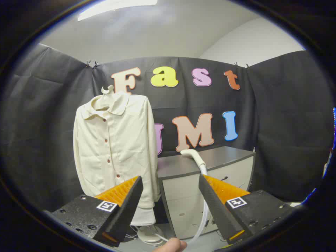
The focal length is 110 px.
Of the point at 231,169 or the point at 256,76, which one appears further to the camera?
the point at 256,76

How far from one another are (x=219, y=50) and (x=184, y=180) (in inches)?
86.93

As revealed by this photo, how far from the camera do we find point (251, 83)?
1.009 meters

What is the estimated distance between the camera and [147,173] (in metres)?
0.423

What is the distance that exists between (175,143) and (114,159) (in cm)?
54.6

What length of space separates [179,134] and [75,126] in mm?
732

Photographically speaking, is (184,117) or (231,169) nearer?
(231,169)

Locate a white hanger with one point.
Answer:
(106, 91)

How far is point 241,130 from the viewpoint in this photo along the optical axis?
0.975 metres

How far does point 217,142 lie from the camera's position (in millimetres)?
949

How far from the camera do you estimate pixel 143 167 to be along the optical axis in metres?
0.429

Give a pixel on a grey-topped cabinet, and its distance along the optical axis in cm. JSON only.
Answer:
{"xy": [221, 157], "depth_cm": 54.2}

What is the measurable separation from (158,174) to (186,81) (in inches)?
34.17

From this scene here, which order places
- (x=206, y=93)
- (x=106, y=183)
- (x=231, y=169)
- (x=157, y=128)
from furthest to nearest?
1. (x=206, y=93)
2. (x=157, y=128)
3. (x=231, y=169)
4. (x=106, y=183)

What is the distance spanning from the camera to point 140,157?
43.9 cm

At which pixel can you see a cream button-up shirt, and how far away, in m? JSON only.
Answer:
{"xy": [114, 140], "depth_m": 0.442}

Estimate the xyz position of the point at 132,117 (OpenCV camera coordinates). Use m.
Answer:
(-0.152, -0.044, 0.468)

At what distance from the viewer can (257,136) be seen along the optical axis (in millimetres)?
995

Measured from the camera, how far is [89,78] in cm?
77.3

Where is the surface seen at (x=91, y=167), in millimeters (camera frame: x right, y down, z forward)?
(-356, 214, 405)
